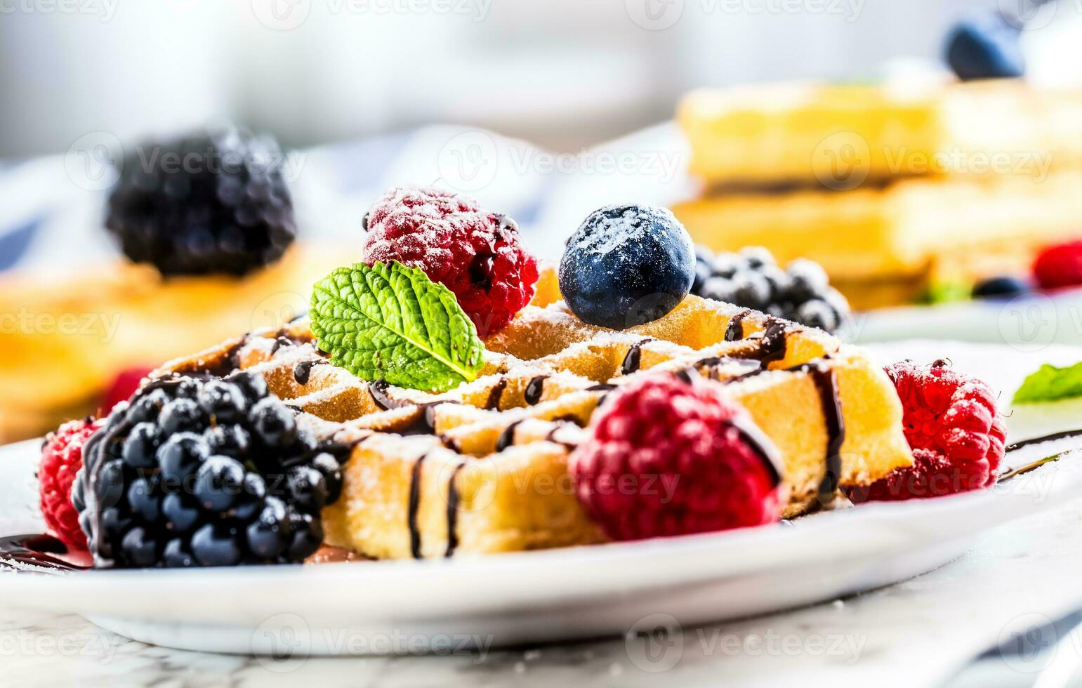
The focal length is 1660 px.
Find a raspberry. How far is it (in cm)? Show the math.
Location: (674, 462)
Endpoints: (572, 453), (776, 473)
Apparent size = sqrt((776 - 572)**2 + (473 - 453)**2) = 205 px
Real size ~ 2.2 cm
Distance from the camera = focal length * real size / apparent size = 1660 * 2.2 / 205 = 17.8 cm
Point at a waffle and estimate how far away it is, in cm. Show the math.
Location: (545, 413)
Endpoints: (161, 370), (892, 392)
Apparent size = sqrt((892 - 161)**2 + (392 - 370)**2) = 731 px
Real size ~ 9.0 cm
Distance from the camera = focal length * real size / apparent size = 1660 * 9.0 / 731 = 20.4 cm
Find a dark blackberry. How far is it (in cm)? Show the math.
Location: (205, 478)
Endpoints: (75, 487), (341, 472)
Apparent size = sqrt((341 - 75)**2 + (487 - 472)**2) = 266 px
Real size ~ 3.0 cm
Distance from the camera = focal length * real size / apparent size = 1660 * 3.0 / 266 = 18.7 cm
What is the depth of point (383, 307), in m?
0.221
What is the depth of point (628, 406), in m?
0.179
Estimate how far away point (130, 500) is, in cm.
18.5
